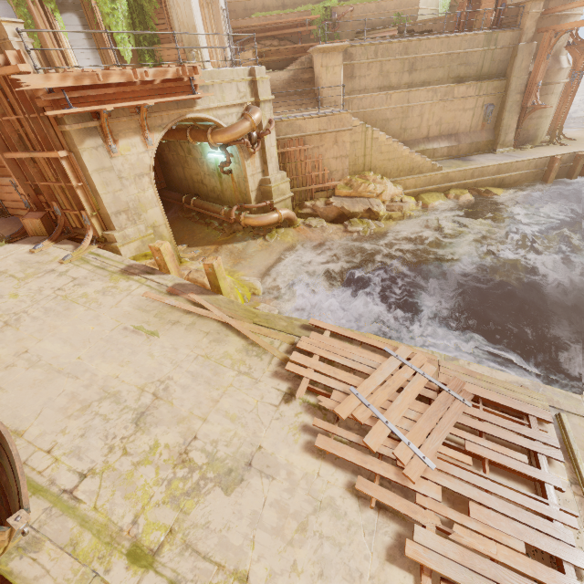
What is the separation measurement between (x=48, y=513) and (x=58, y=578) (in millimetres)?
859

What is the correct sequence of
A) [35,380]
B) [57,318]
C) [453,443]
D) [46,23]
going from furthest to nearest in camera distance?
1. [46,23]
2. [57,318]
3. [35,380]
4. [453,443]

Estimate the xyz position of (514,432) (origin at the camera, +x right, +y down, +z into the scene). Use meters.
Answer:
(4.37, 2.77, 5.75)

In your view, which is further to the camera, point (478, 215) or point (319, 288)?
point (478, 215)

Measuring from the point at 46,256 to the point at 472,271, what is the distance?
14.8 meters

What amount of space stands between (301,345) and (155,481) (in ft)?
12.0

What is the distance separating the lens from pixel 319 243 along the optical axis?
1362 cm

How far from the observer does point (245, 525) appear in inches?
170

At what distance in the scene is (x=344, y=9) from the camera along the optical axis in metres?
19.2

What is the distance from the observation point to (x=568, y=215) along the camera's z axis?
15703 millimetres

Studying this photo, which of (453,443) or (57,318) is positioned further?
(57,318)

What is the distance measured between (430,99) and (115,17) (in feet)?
57.7

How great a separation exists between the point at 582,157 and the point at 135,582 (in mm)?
25420

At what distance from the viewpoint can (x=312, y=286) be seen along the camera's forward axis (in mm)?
11688

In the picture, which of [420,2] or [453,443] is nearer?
[453,443]

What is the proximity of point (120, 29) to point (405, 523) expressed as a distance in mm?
23780

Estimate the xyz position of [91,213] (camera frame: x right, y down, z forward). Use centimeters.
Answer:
(-618, -243, 901)

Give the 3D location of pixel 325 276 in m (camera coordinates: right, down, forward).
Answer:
(1.40, -0.63, 12.25)

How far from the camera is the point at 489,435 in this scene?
5.67 m

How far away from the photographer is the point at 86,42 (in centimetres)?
1566

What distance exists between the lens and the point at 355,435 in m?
5.27

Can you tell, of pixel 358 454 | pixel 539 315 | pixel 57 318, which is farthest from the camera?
pixel 539 315

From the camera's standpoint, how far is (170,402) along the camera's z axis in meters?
5.67
